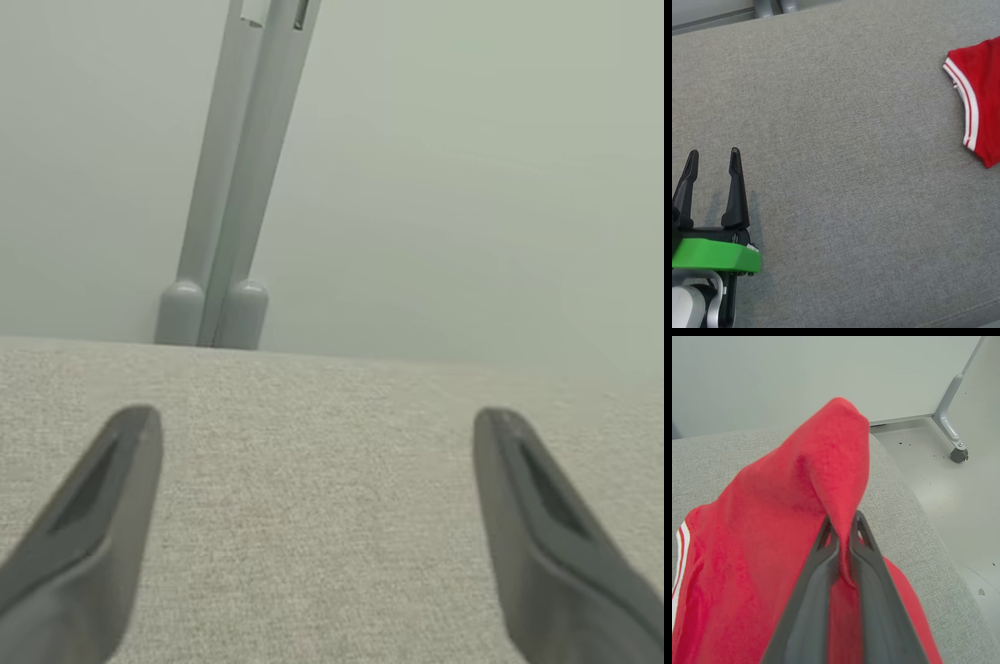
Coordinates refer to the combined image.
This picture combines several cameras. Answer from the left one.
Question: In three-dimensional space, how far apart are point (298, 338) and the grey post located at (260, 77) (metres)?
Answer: Roughly 0.253 m

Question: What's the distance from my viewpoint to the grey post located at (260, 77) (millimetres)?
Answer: Roughly 623 mm

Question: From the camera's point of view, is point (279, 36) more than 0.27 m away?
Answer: Yes

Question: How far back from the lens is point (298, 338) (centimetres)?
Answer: Roughly 77.1 cm

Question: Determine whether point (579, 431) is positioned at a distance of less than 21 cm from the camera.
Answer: No

